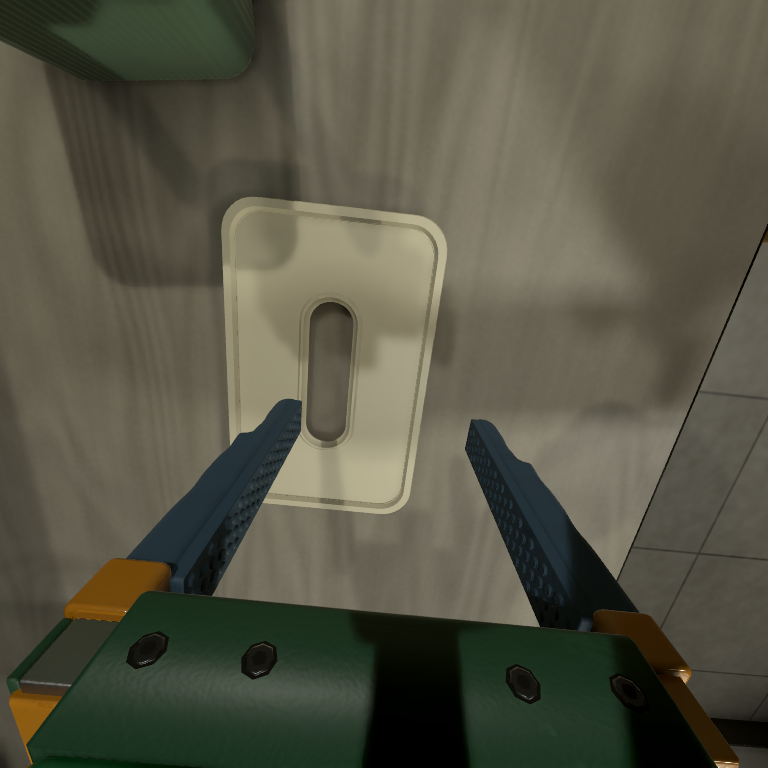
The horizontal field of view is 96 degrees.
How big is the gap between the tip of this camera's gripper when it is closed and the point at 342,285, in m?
0.094

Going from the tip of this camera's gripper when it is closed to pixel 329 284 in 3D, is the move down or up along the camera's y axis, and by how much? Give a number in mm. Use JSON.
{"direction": "up", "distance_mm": 81}

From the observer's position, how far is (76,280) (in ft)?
0.725

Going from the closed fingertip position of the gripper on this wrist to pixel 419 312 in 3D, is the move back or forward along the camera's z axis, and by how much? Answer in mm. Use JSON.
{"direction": "forward", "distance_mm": 46}

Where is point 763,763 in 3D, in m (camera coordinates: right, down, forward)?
(1.561, 1.561, 1.409)

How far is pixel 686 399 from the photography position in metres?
0.244

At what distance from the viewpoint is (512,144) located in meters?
0.195

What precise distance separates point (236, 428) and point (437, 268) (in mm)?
169

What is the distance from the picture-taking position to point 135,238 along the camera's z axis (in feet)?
0.698

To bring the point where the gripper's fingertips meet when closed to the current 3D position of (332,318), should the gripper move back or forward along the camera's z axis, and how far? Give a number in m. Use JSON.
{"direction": "forward", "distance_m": 0.061}

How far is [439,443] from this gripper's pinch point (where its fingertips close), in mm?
101

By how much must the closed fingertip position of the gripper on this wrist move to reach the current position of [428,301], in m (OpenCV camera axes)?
(0.027, -0.071, 0.043)

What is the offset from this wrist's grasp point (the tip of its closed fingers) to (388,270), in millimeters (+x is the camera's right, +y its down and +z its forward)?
(2, -88, 39)

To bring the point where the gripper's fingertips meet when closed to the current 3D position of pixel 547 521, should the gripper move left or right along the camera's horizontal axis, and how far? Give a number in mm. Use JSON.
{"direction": "right", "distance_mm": 46}

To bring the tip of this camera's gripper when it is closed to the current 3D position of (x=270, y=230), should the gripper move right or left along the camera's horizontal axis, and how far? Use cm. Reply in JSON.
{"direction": "left", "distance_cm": 6.7}

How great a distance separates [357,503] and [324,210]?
199 mm

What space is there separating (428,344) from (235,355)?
0.124 metres

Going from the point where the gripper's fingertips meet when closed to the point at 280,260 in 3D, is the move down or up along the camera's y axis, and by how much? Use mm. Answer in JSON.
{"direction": "up", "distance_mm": 94}

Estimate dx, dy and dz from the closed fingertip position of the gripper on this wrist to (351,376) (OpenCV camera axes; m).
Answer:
(-0.022, -0.025, 0.061)

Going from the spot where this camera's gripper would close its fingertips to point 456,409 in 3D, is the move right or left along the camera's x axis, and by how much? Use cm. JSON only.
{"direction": "right", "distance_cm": 5.2}
